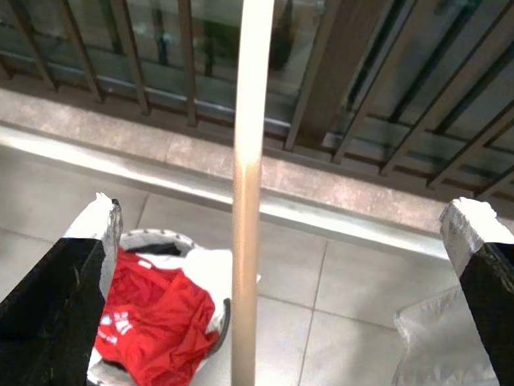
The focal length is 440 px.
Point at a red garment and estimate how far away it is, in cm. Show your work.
Pixel: (152, 338)
Edge pixels: (137, 384), (177, 269)
Apparent size = √((177 - 137)² + (384 - 269)²) = 122 px
Physical size ≈ 25.0 cm
Depth = focal length × physical size / apparent size = 440 × 25.0 / 122 = 90.2 cm
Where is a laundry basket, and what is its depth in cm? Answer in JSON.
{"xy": [107, 375], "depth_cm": 95.0}
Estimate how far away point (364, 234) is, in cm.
128.2
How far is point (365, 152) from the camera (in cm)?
109.1
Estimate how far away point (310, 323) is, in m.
1.29
